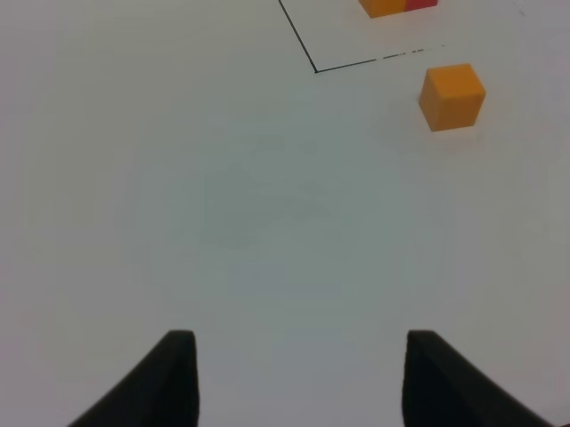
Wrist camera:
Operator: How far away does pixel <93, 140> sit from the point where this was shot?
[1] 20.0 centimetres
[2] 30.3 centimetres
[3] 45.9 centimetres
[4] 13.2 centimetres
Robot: 3
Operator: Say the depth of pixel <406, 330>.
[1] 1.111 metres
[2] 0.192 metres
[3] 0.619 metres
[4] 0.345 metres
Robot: 4
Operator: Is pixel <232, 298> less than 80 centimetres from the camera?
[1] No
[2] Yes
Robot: 2
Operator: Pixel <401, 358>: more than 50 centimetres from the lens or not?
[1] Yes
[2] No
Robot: 2
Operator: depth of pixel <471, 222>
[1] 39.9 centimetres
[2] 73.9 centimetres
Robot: 1
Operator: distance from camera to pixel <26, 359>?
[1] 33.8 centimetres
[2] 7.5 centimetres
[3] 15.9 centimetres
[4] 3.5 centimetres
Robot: 1
